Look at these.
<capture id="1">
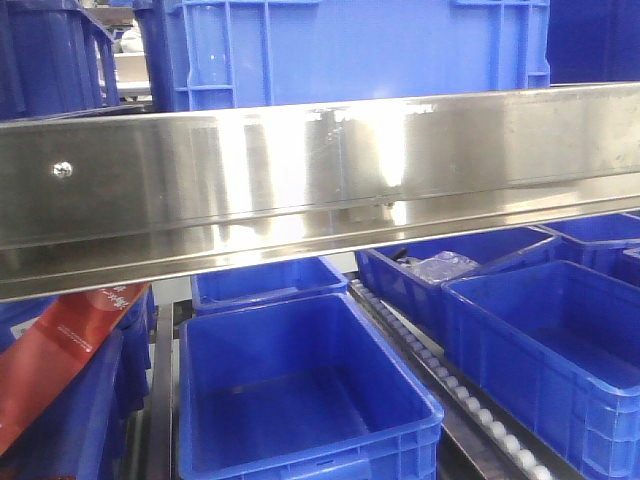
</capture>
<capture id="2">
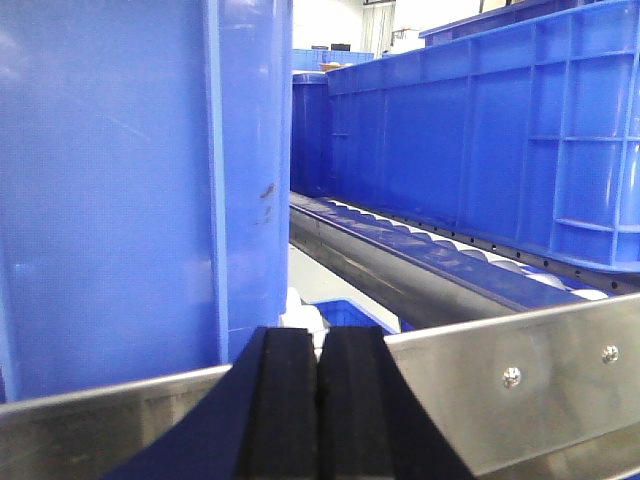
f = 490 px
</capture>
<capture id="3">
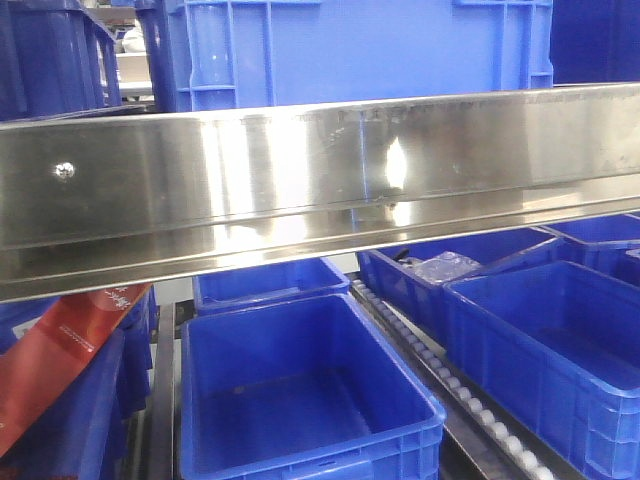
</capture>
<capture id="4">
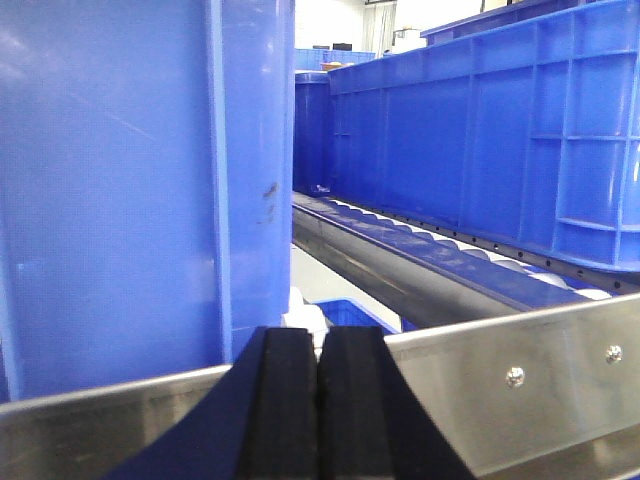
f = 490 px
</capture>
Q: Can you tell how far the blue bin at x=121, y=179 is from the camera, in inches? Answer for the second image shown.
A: ~6.9 in
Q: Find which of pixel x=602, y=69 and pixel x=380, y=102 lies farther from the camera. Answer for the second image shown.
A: pixel x=380, y=102
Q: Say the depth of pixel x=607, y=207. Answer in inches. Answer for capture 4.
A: ~12.3 in
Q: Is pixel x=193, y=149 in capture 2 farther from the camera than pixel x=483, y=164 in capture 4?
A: nope
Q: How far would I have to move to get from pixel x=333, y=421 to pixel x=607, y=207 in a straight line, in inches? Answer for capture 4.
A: ~11.9 in
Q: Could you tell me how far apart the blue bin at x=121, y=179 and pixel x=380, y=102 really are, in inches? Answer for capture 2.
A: ~15.9 in
